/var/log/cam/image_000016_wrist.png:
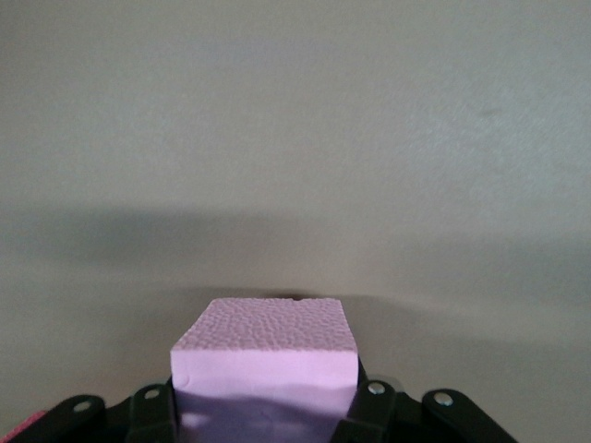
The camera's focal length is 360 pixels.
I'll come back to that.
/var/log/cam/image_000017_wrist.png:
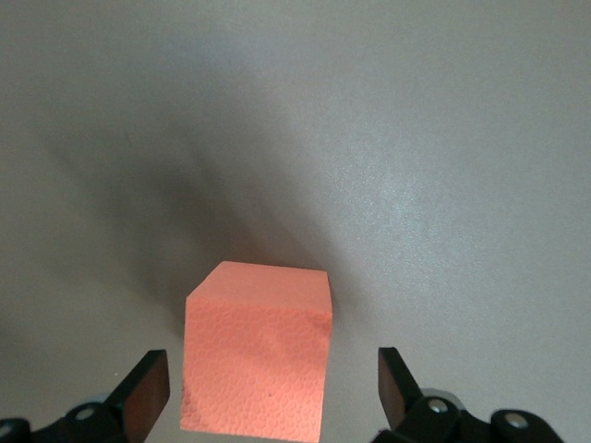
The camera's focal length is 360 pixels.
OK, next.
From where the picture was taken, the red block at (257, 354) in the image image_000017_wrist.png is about 14.0 cm away.
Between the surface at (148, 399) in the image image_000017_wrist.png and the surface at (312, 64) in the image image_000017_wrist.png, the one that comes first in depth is the surface at (148, 399) in the image image_000017_wrist.png.
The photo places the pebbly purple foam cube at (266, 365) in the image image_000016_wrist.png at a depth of 11.4 cm.
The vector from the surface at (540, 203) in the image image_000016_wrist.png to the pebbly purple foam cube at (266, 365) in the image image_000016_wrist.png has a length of 16.4 cm.
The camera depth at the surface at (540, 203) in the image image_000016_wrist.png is 18.5 cm.
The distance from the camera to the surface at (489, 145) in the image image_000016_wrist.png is 18.4 cm.
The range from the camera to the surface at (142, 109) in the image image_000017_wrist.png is 18.8 cm.
